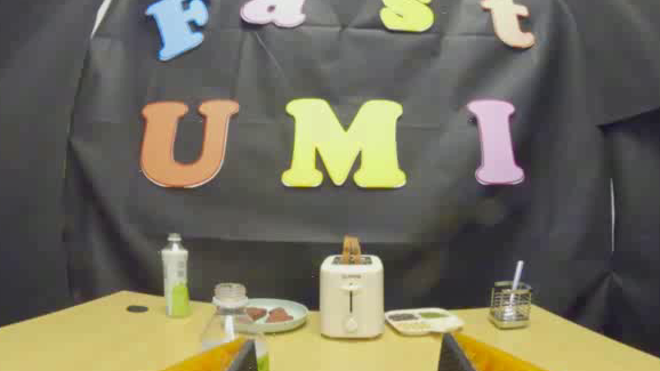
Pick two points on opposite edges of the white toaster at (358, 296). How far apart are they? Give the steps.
Actual size ~ 12.2 cm
Edge pixels: (320, 296), (383, 296)
Size in pixels = 383 - 320 = 63 px
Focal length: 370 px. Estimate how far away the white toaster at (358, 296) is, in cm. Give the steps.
Depth = focal length * actual size / size in pixels = 370 * 12.2 / 63 = 71.7 cm
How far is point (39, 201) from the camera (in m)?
0.83
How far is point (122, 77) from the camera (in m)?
1.05
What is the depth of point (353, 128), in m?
1.05
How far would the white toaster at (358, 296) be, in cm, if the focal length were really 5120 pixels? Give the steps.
Depth = focal length * actual size / size in pixels = 5120 * 12.2 / 63 = 991.5 cm
